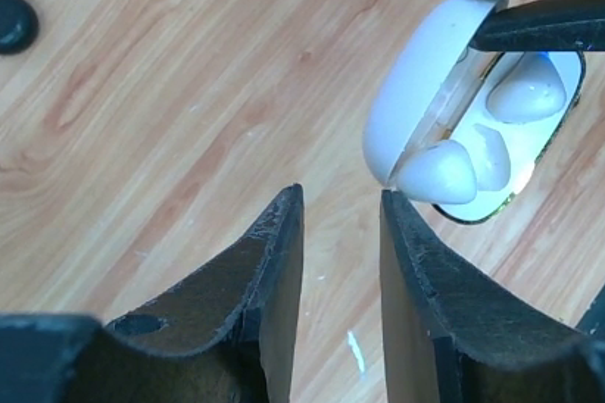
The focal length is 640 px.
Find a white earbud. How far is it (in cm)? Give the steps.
Position in the image: (529, 96)
Edges: (505, 123), (555, 69)
Span in pixels = sqrt((555 - 505)**2 + (123 - 69)**2) = 74 px
Physical span ~ 1.7 cm
Distance from the camera = focal length * physical span / span in pixels = 640 * 1.7 / 74 = 14.7 cm
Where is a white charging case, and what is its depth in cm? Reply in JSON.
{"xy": [429, 108], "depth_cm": 14.1}
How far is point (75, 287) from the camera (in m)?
0.40
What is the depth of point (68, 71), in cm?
41.6
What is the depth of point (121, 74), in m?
0.42
